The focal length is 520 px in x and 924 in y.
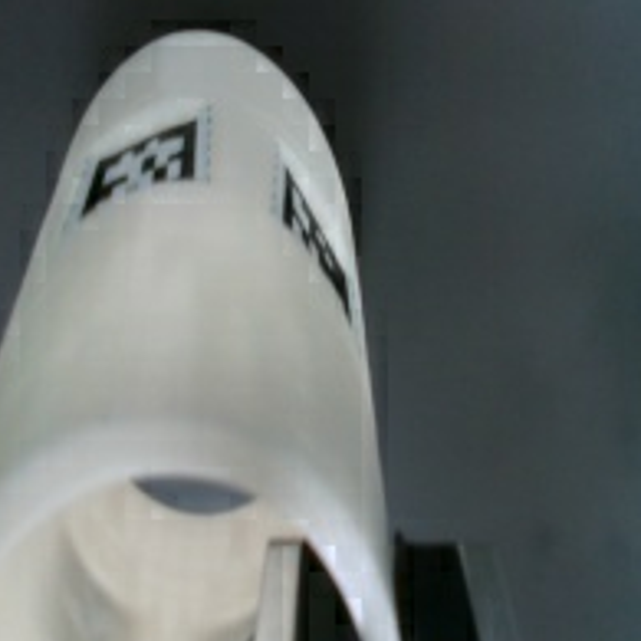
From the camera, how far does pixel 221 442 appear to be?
0.231 feet

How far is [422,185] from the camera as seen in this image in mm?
177

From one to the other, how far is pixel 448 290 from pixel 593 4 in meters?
0.070

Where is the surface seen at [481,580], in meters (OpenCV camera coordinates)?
(0.028, 0.025, 0.089)

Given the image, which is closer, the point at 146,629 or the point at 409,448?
the point at 146,629

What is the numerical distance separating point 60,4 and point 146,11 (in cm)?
2.6

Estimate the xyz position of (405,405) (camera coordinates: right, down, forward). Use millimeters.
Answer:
(32, 18, 194)

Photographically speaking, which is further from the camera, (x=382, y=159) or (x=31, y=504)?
(x=382, y=159)

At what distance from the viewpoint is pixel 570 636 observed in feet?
0.719

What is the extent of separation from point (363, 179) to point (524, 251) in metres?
0.060

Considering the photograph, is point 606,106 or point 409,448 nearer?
point 606,106

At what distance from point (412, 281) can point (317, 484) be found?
0.116 m

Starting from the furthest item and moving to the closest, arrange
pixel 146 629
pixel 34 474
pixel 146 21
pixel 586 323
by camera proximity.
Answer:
1. pixel 586 323
2. pixel 146 21
3. pixel 146 629
4. pixel 34 474

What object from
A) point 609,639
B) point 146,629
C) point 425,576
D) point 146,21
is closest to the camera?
point 425,576

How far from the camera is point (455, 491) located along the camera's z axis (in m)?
0.203

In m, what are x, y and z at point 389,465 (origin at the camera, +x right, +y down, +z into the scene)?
(0.027, 0.031, 0.199)

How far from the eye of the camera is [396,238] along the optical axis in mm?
180

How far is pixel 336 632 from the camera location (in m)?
0.084

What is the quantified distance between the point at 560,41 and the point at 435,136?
4.4 centimetres

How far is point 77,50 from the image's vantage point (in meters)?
0.165

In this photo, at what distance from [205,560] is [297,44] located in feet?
0.304

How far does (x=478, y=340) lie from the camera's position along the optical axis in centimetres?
18.9

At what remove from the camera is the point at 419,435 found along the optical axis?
197mm
